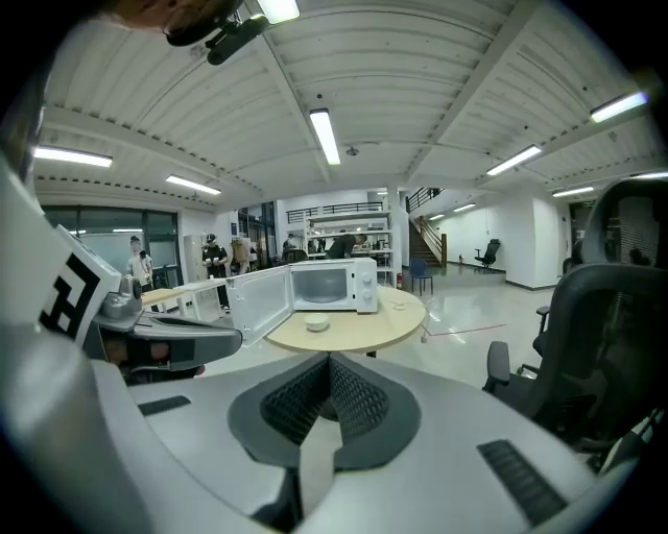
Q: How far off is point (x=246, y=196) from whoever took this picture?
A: Roughly 3.79 m.
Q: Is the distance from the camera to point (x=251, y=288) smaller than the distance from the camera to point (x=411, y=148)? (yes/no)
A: Yes.
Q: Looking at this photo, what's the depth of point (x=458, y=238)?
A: Roughly 4.58 m.
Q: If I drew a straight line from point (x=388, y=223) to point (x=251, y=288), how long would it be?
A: Roughly 3.80 m.
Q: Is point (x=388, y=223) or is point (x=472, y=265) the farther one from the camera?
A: Point (x=472, y=265).
